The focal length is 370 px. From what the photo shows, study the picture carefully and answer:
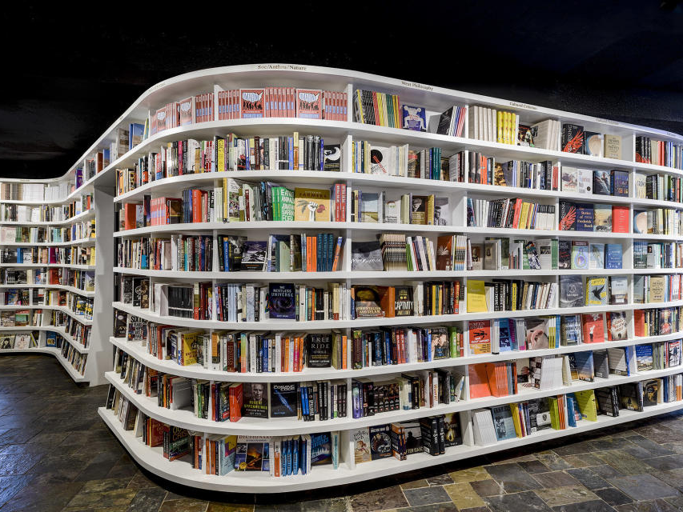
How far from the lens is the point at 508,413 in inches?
116

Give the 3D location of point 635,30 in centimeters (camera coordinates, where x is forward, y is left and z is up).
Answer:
(286, -230, 177)

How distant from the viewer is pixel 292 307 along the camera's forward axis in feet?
8.01

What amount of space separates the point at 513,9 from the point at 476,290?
203cm

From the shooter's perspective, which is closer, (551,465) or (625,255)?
(551,465)

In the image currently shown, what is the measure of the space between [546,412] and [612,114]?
9.94 feet

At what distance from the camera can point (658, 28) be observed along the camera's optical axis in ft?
9.31

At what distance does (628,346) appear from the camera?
11.0 ft

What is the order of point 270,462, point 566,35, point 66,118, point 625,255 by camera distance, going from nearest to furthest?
point 270,462
point 566,35
point 625,255
point 66,118

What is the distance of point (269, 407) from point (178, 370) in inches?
26.1

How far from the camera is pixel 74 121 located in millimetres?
4576

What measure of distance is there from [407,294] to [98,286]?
3743 mm

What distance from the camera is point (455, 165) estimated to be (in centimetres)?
281

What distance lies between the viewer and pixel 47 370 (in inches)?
204

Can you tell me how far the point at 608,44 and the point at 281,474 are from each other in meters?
4.15

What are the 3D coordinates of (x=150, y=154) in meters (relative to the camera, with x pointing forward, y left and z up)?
(2.91, 1.50, 0.81)

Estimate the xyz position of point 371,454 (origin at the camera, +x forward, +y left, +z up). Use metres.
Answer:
(2.59, -0.21, -1.40)

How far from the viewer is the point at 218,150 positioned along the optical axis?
96.8 inches

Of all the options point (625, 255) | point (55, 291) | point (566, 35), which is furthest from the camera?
point (55, 291)

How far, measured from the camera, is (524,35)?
288 cm

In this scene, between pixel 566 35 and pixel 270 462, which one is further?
pixel 566 35

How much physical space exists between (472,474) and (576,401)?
1321 mm

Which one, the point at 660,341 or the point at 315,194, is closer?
the point at 315,194
